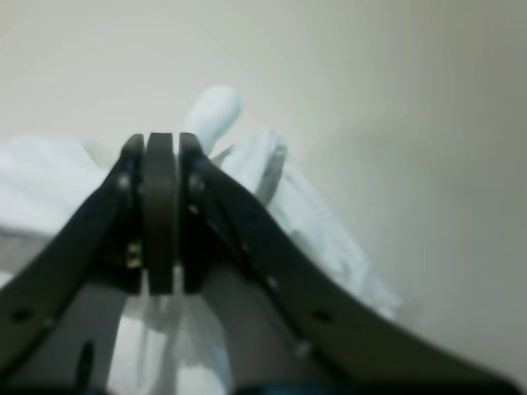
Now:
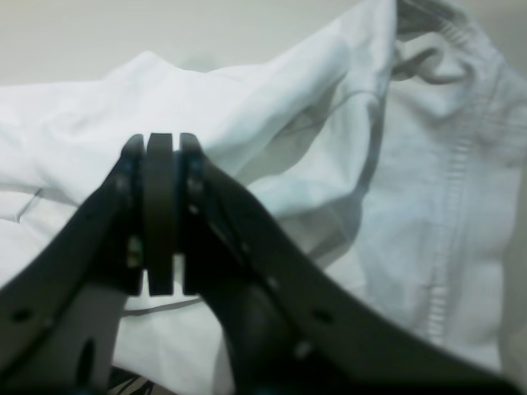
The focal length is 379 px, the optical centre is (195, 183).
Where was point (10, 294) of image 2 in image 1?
on the gripper
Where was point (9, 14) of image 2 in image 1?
out of view
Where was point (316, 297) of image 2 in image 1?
on the gripper
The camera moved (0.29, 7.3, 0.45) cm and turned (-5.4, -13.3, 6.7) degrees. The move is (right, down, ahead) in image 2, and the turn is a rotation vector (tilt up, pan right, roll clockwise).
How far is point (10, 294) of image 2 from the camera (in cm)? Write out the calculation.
Same point in image 1: it moves with the camera, so can't triangulate
Depth ≈ 6.3 cm
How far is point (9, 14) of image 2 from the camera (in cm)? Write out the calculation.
Same point in image 1: out of view, so can't triangulate
Depth ≈ 35.4 cm
